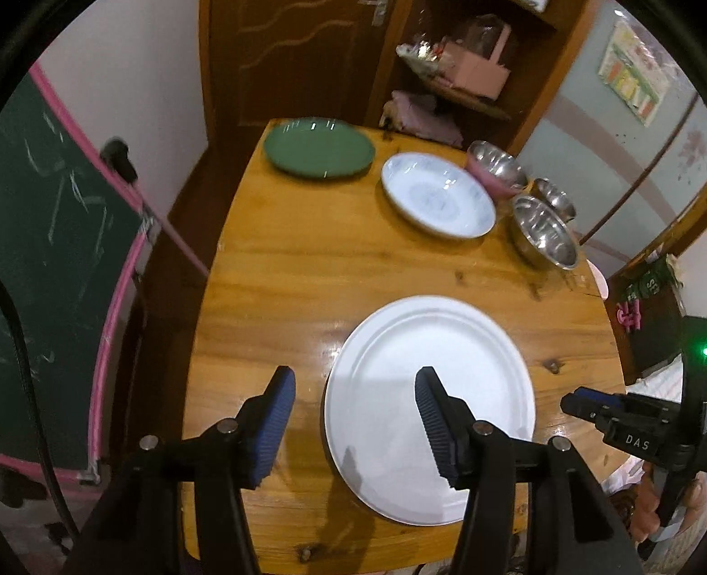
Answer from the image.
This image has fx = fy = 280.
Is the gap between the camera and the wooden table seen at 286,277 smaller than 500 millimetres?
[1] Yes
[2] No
1
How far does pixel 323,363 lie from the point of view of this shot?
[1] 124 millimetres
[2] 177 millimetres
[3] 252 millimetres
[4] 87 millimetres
3
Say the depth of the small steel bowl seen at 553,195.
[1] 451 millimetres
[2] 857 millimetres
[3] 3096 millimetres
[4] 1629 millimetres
1
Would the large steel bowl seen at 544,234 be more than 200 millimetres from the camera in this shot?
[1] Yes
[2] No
1
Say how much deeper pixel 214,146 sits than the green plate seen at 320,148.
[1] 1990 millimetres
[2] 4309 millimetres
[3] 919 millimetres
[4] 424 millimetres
3
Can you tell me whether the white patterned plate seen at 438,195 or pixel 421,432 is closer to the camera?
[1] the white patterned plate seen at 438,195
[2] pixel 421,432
2
